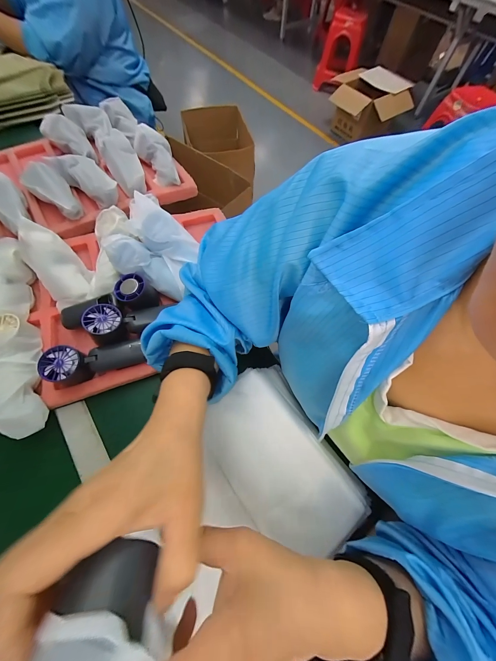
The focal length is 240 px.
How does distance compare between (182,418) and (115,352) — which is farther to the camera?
(115,352)

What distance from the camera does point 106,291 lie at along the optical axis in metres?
0.409

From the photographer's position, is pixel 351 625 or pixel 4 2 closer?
pixel 351 625

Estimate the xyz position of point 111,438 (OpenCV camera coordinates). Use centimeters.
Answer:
(-20.9, 16.6, 36.5)

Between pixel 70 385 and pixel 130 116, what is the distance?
664 millimetres

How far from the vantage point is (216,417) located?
326 millimetres

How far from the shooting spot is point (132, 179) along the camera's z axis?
516 mm

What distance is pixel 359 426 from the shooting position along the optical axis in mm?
253

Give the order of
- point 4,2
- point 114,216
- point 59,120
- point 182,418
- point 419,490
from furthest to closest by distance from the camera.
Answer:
point 4,2 > point 59,120 > point 114,216 > point 419,490 > point 182,418

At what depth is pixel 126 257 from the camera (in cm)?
39.9

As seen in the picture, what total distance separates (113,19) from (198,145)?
572mm

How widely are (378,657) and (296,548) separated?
0.370 ft

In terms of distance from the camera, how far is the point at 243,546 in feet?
0.550

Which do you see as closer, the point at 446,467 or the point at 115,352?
the point at 446,467

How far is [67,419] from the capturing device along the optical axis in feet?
1.196

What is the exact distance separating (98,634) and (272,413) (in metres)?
0.250

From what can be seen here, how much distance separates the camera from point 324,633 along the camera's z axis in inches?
6.28

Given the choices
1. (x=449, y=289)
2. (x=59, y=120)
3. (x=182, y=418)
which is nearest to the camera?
(x=449, y=289)

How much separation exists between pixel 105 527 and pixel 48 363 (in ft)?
0.992

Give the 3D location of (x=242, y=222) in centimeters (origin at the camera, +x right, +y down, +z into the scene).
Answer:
(-0.6, -12.1, 26.7)

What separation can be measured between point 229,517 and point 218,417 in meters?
0.123

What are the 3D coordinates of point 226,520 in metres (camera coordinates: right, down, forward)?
(-0.027, 0.242, 0.304)

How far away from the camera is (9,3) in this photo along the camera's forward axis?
817mm
